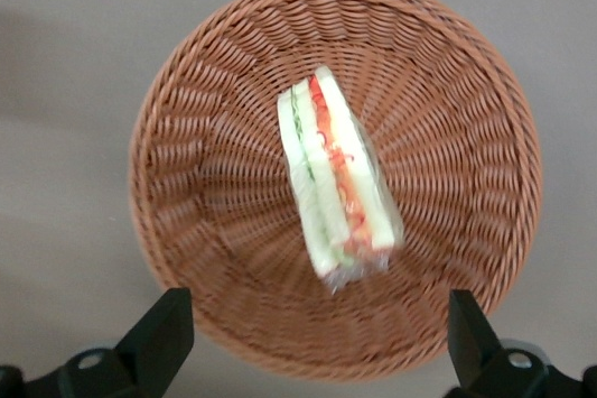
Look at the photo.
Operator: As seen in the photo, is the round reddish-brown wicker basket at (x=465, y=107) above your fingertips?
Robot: Yes.
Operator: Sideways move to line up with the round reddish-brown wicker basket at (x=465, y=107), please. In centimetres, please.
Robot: Probably 10 centimetres to the right.
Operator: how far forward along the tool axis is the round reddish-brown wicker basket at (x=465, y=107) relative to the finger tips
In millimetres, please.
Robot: 186 millimetres.
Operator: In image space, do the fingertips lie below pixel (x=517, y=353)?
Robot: No.
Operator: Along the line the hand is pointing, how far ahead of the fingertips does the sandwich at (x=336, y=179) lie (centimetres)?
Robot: Something like 10 centimetres.
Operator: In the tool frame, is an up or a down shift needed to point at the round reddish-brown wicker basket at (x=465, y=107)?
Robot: Go up.
